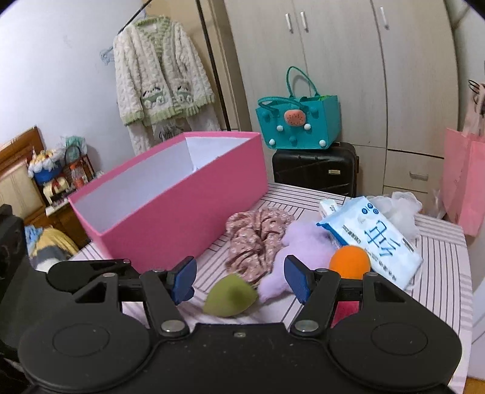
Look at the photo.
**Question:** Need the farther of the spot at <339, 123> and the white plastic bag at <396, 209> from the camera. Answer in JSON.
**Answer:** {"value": "spot at <339, 123>"}

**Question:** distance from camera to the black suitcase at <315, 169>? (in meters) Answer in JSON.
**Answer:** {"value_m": 0.836}

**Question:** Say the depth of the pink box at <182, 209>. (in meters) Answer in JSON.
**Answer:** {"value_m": 0.253}

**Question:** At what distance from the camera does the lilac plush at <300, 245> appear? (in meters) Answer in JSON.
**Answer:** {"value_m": 0.233}

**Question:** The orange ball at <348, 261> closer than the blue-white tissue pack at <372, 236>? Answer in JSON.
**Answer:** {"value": true}

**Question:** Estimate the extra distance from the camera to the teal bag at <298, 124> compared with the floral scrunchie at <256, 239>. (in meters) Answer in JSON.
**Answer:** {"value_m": 0.537}

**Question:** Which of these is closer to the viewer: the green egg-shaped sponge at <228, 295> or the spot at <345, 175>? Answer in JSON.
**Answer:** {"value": "green egg-shaped sponge at <228, 295>"}

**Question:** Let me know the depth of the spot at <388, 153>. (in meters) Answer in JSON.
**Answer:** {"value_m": 0.813}

